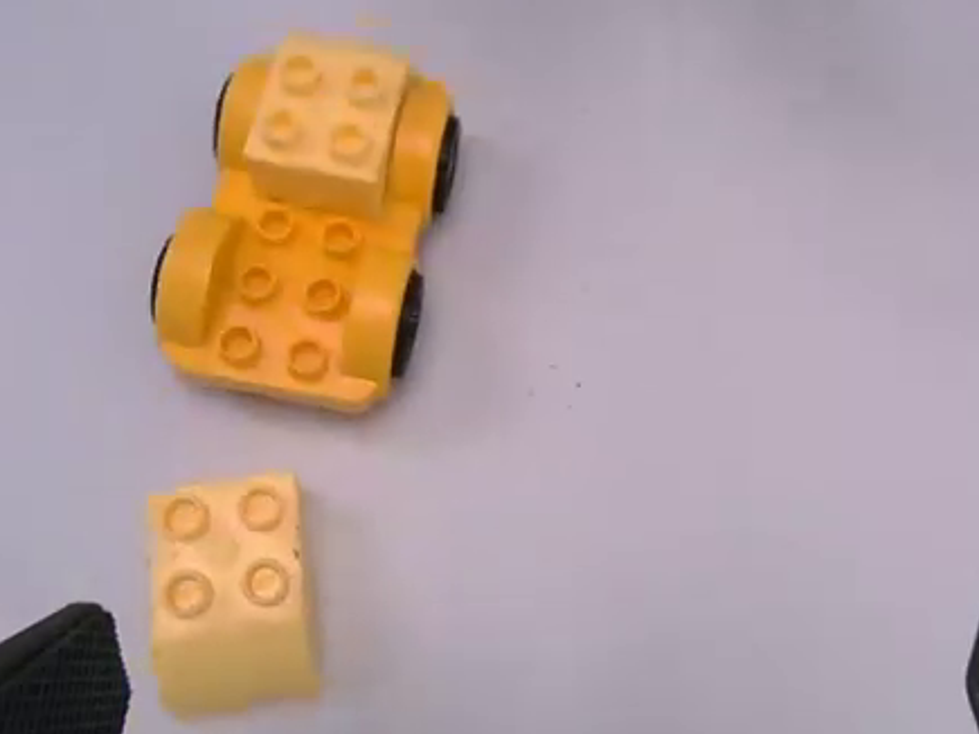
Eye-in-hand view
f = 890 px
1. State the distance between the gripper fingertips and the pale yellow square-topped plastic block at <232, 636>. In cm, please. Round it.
11 cm
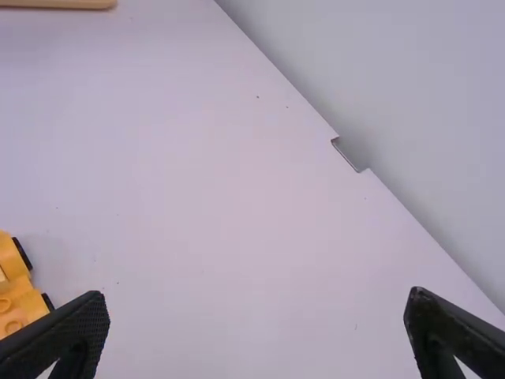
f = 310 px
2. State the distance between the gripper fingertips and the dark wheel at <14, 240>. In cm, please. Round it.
21 cm
